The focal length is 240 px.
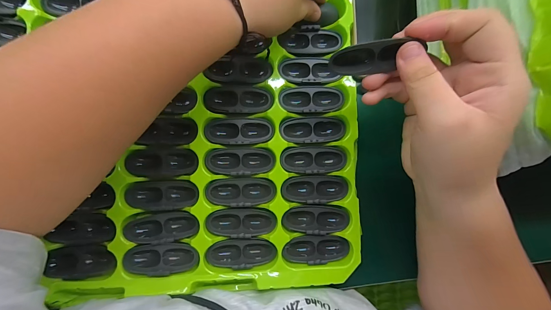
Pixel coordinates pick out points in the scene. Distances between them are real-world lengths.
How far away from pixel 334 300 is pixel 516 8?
0.277m

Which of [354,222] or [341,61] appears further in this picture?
[354,222]

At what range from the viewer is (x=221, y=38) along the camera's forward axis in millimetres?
161

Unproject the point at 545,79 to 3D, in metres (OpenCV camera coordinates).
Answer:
(0.171, -0.048, 0.155)

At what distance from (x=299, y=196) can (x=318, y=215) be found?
0.095 ft

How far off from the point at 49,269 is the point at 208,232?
147 mm

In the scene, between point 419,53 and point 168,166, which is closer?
point 419,53

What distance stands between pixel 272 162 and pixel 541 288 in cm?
27.6

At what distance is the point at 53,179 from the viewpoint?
0.496ft

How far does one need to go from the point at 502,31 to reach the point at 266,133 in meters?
0.184

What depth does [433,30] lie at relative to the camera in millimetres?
155

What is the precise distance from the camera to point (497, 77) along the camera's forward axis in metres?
0.143

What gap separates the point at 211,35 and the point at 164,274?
0.690 ft

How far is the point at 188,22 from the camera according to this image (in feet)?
0.478

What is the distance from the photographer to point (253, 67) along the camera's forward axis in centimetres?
25.4

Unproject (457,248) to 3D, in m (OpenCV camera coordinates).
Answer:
(0.146, 0.075, 0.195)

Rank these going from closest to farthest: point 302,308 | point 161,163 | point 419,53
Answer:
point 419,53 < point 302,308 < point 161,163

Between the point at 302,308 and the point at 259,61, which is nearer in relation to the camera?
the point at 302,308

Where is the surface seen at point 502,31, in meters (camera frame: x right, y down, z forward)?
(0.130, -0.071, 0.140)

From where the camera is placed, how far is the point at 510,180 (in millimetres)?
594

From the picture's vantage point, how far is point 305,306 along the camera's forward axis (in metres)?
0.220

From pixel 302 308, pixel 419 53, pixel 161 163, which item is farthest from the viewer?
pixel 161 163

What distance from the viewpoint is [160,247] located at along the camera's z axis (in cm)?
23.4
